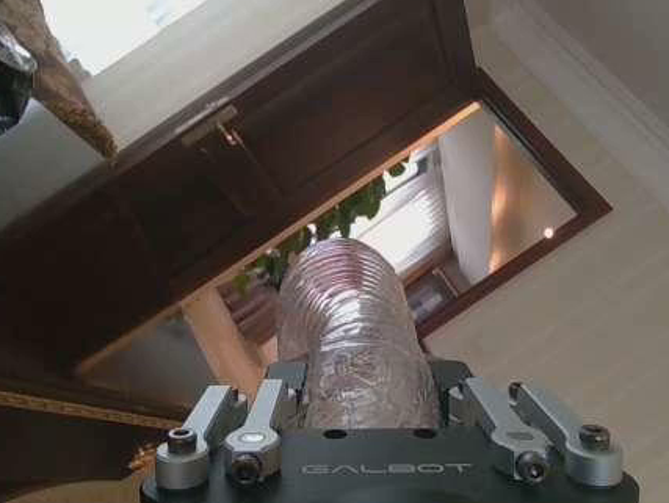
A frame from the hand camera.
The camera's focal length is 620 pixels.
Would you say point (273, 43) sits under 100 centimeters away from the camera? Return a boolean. false
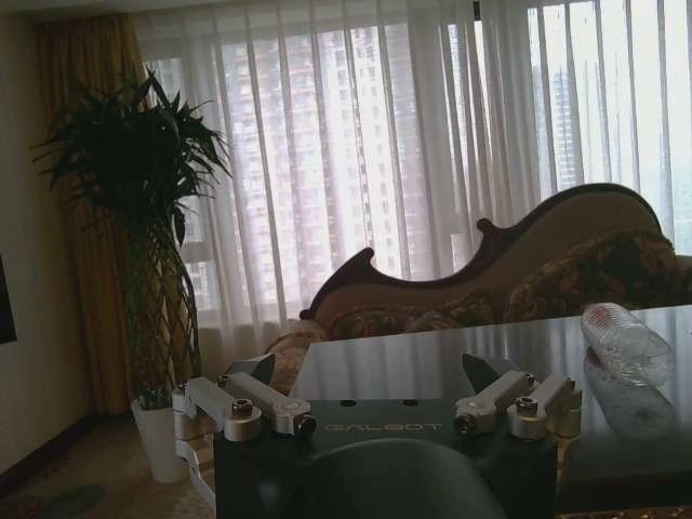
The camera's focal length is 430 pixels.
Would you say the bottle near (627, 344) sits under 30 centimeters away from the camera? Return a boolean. false
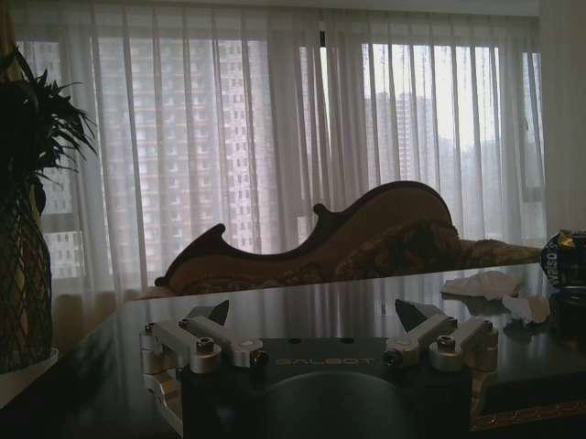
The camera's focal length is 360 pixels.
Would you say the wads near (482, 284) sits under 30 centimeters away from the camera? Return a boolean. false
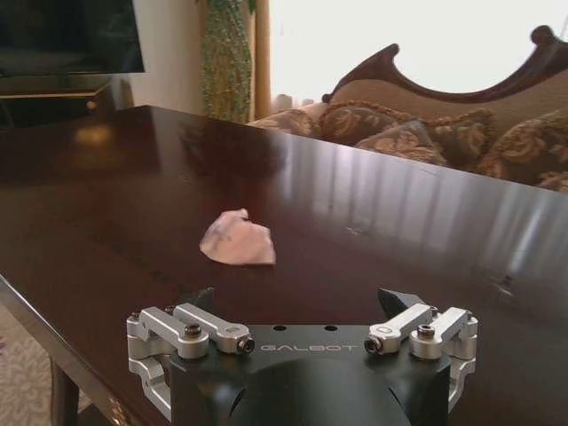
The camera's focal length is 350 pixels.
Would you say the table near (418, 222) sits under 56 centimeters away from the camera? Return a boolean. true
